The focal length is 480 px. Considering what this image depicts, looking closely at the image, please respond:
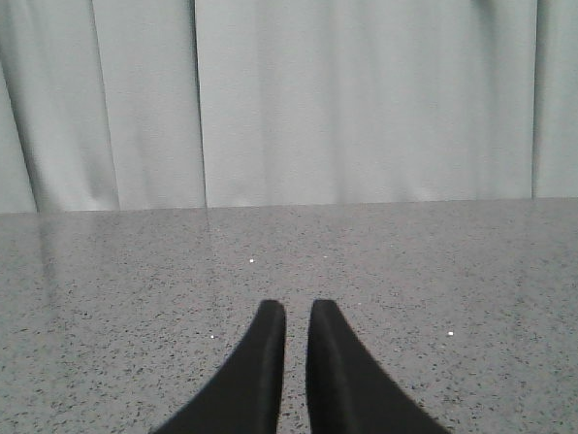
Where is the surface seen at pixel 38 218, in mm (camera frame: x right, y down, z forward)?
(-329, 2, 642)

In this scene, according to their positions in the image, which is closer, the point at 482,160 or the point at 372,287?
the point at 372,287

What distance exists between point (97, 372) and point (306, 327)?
0.14 metres

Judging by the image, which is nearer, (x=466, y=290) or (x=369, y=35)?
(x=466, y=290)

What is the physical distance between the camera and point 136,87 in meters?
0.61

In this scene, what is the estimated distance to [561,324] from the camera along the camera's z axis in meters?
0.33

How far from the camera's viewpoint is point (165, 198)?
654mm

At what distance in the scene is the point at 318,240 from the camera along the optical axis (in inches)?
20.17

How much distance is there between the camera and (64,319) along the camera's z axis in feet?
1.24

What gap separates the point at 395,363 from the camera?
0.30 metres

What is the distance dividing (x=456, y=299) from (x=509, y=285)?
0.05 m

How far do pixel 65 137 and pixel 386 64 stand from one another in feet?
1.42

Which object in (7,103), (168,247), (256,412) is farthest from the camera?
(7,103)

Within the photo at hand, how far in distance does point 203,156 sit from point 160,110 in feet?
0.26

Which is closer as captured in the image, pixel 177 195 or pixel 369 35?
pixel 369 35

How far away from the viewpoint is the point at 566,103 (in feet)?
1.94

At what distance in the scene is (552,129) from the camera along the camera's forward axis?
0.60m

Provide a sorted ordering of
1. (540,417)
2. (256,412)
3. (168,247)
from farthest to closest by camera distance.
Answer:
(168,247) > (540,417) > (256,412)

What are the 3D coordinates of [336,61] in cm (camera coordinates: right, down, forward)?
(6.1, -20.0, 60.8)

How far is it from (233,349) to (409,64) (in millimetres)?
435

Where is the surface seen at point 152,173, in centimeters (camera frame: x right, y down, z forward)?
(-18.2, -5.9, 64.3)

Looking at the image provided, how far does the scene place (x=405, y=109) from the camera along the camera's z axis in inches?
24.22

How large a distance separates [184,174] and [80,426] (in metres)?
0.42
